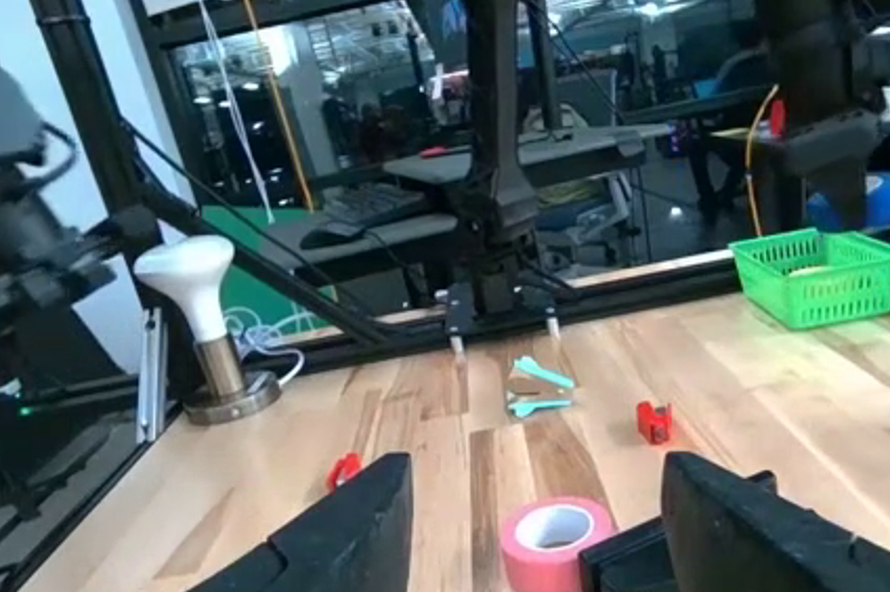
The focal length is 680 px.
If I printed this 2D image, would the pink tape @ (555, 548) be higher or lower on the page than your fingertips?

lower

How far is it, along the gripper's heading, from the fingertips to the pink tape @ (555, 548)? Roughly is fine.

8 in

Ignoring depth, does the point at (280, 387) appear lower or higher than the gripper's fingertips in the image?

higher

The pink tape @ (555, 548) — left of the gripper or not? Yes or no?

no

